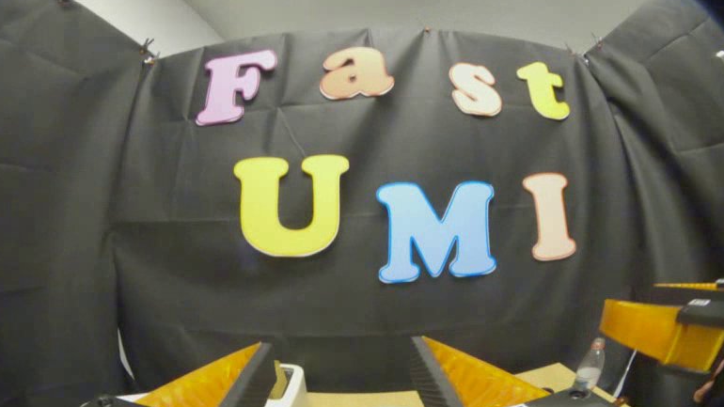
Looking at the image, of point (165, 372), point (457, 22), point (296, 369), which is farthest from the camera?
point (457, 22)

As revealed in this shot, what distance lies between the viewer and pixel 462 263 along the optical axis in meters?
0.822

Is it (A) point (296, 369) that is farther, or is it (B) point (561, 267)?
(B) point (561, 267)

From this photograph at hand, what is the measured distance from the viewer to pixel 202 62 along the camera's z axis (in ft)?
3.187

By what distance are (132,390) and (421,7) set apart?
134.56 inches

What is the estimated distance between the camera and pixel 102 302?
705 millimetres

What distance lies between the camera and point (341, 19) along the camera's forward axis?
223.4cm

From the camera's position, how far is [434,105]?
91.6 centimetres

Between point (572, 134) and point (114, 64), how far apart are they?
5.911 ft

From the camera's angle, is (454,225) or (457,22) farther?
(457,22)

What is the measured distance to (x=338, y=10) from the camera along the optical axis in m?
2.125

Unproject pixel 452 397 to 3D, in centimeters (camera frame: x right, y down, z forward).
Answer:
(3.4, 7.7, 8.1)

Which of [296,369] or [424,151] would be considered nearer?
[296,369]

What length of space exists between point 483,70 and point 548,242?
70.2 centimetres

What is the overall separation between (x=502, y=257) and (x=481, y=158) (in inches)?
13.61

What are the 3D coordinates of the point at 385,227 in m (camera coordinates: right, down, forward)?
(0.070, 0.080, 0.863)

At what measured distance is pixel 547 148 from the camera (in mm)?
853

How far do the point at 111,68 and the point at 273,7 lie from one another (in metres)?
1.869

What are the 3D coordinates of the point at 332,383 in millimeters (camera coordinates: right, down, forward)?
(-82, 653, 792)

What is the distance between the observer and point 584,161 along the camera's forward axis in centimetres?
83.1

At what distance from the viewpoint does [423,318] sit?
813 millimetres

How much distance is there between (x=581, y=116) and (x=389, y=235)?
89.2cm

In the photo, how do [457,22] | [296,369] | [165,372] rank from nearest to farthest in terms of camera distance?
[296,369] < [165,372] < [457,22]
